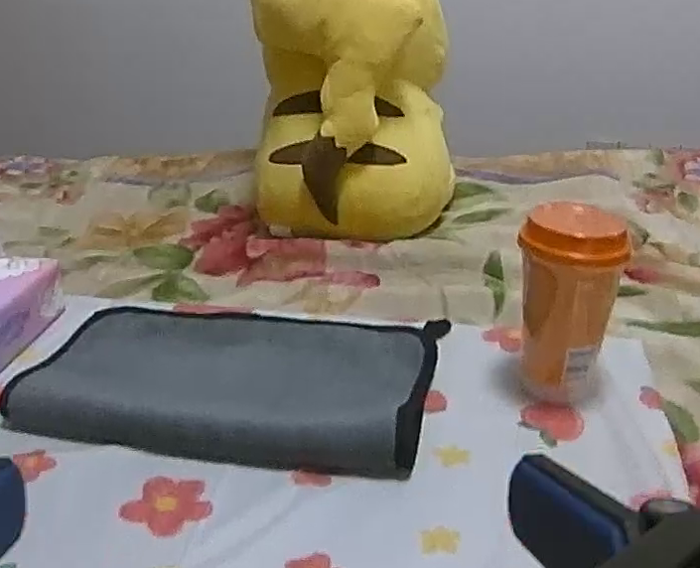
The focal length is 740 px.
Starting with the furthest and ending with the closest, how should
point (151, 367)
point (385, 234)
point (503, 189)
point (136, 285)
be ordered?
point (503, 189) → point (385, 234) → point (136, 285) → point (151, 367)

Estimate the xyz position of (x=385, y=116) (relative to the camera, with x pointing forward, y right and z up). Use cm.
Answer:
(84.3, 4.3, 19.4)

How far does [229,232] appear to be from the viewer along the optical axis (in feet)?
3.015

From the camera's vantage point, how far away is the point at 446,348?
0.614 meters

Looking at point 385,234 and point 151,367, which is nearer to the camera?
point 151,367

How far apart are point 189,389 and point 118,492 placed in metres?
0.104

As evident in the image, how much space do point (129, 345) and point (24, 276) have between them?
0.123 meters

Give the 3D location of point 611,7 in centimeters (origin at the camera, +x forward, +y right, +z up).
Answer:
(165.6, 65.9, 67.9)

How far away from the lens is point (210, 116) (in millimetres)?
1914

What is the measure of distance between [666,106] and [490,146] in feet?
1.588

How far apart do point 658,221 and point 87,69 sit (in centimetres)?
158.5

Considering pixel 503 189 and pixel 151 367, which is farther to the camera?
pixel 503 189

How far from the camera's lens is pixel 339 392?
528mm

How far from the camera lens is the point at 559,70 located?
1.741 m

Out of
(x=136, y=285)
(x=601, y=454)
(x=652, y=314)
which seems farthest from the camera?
(x=136, y=285)

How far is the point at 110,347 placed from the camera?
58.9 cm

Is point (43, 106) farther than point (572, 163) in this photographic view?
Yes

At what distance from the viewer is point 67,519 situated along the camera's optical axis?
16.41 inches

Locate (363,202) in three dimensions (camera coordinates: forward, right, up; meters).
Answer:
(0.833, 0.016, 0.093)

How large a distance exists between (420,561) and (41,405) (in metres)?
0.289

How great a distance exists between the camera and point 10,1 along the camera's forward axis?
5.992 feet

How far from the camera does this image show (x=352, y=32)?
2.485ft

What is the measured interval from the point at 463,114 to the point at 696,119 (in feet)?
2.049
